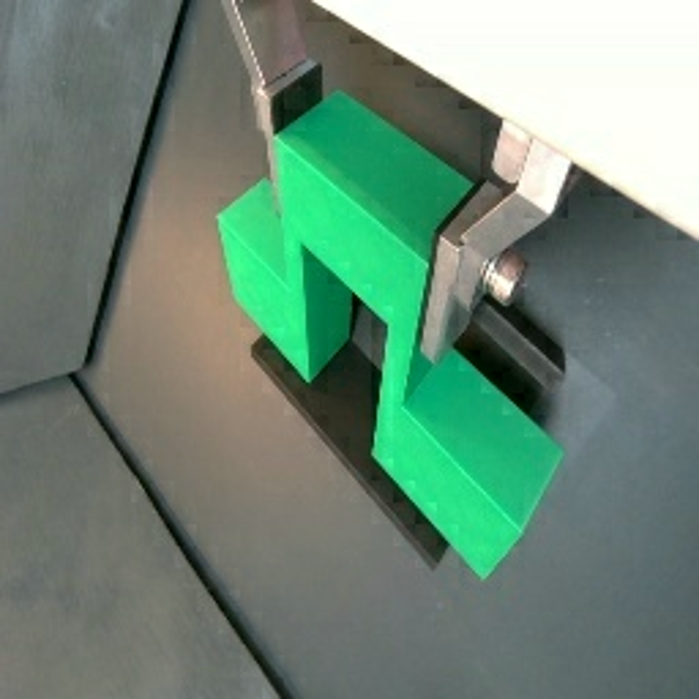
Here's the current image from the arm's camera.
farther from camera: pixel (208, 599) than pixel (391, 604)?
yes
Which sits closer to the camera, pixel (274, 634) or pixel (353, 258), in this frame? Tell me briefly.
Going with pixel (353, 258).
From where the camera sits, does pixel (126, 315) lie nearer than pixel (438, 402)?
no
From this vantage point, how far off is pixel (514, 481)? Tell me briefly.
Roughly 14.5 centimetres from the viewpoint.
